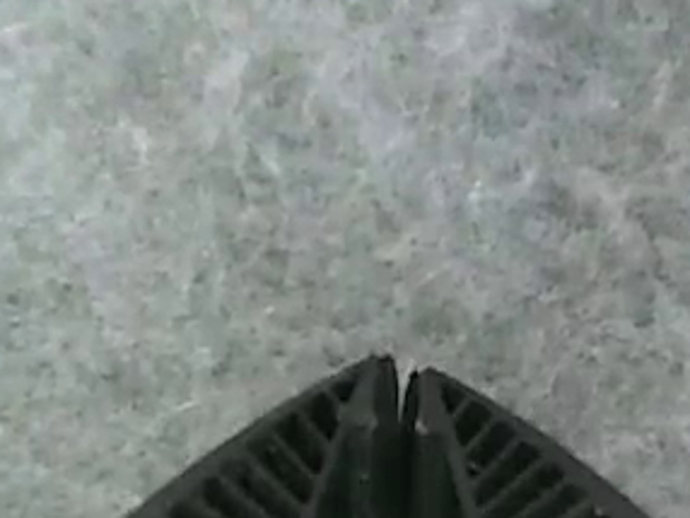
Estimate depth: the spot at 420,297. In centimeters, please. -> 13.4
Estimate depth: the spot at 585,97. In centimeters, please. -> 13.7
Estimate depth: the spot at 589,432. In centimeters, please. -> 13.6
